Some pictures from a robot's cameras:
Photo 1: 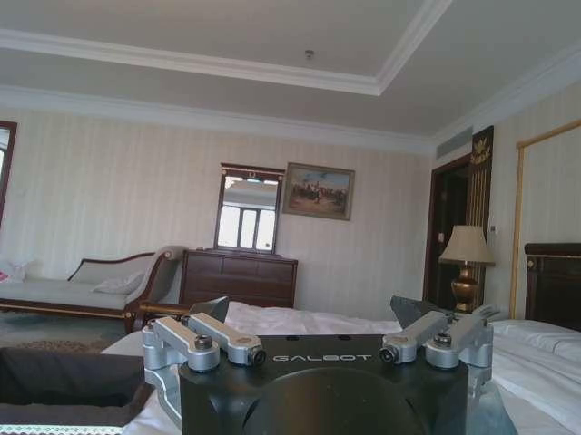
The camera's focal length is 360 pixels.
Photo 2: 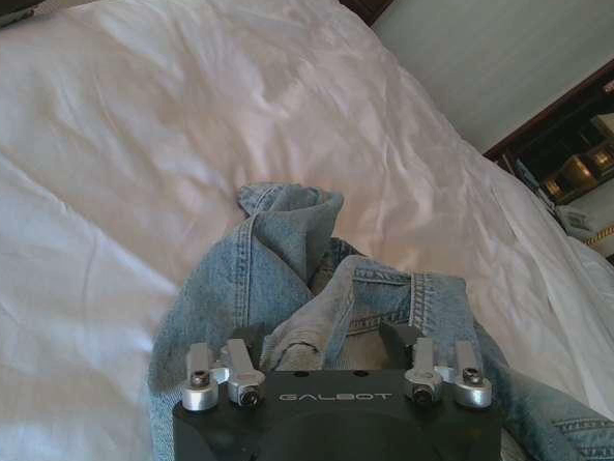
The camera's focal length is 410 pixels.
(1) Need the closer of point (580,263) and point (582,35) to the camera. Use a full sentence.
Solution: Comparing how far point (580,263) and point (582,35) are from the camera, the nearer is point (580,263).
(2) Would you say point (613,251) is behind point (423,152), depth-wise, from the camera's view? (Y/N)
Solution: Y
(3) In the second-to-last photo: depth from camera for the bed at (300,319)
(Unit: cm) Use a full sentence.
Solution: The range from the camera to the bed at (300,319) is 191 centimetres.
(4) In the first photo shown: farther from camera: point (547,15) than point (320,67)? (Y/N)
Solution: N
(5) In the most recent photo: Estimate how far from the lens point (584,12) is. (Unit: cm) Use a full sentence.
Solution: The photo places point (584,12) at a depth of 300 centimetres.
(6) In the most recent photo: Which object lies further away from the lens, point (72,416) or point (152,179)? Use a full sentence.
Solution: Of point (72,416) and point (152,179), the camera is farther from point (152,179).
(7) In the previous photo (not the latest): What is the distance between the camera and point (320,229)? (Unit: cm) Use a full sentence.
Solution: The camera sees point (320,229) at a depth of 423 centimetres.
